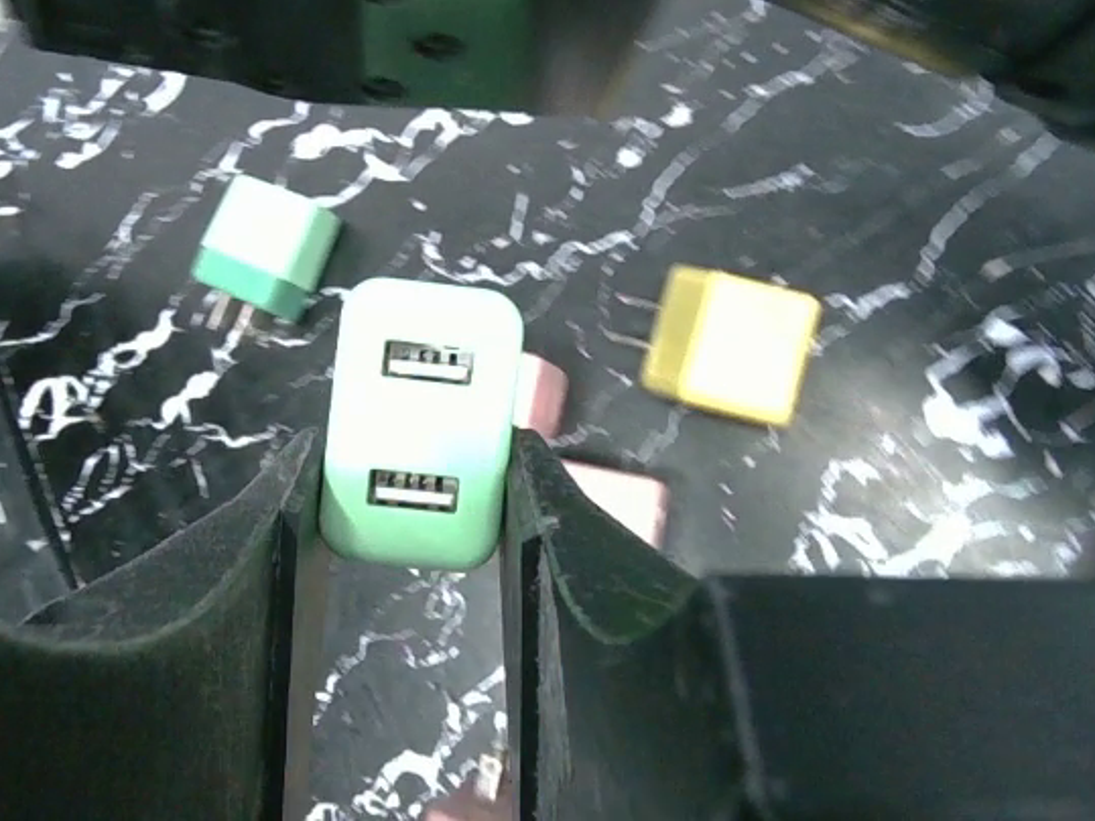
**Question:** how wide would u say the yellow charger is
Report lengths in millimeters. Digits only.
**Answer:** 46

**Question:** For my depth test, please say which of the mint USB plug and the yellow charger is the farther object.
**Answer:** yellow charger

